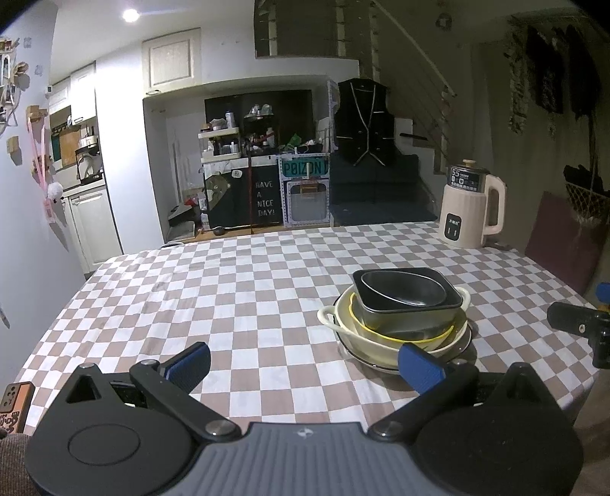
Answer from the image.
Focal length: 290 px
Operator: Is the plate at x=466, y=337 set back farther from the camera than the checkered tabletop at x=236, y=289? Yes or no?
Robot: no
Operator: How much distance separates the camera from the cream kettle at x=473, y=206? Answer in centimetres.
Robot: 56.8 centimetres
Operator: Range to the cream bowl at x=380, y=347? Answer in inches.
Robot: 11.1 inches
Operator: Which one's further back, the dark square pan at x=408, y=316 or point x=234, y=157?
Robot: point x=234, y=157
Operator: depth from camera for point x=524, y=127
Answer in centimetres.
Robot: 147.6 centimetres
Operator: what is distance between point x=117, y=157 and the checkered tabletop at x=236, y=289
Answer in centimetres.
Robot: 186.0 centimetres
